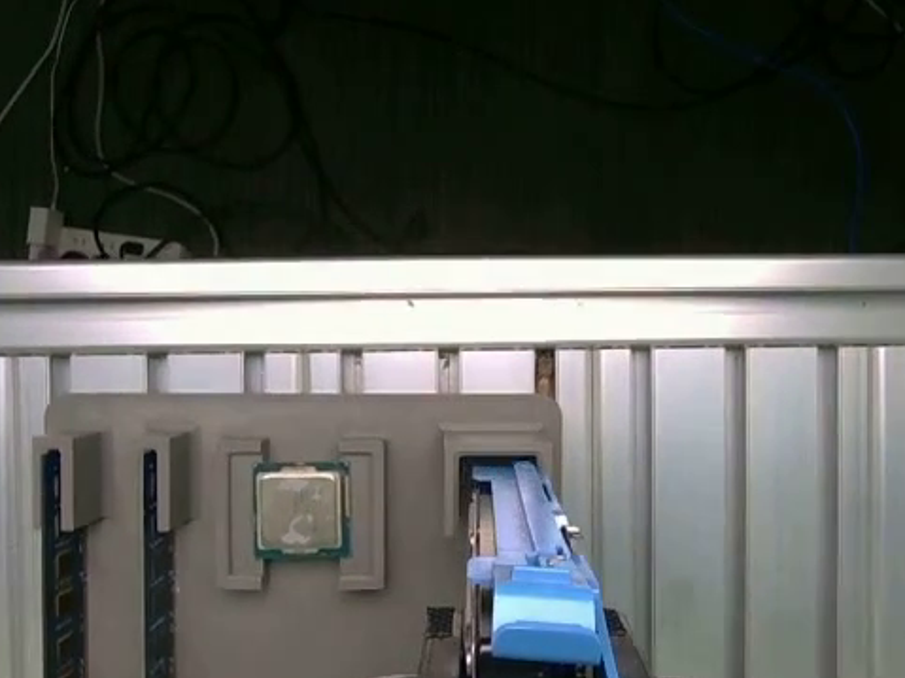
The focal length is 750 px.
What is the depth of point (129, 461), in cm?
29.7
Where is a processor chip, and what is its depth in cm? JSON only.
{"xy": [303, 510], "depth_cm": 28.7}
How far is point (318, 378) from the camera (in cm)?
30.7
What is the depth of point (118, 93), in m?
1.127
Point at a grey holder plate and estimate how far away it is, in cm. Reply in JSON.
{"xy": [388, 626], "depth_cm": 30.1}
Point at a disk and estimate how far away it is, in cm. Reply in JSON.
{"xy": [516, 525], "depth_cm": 18.9}
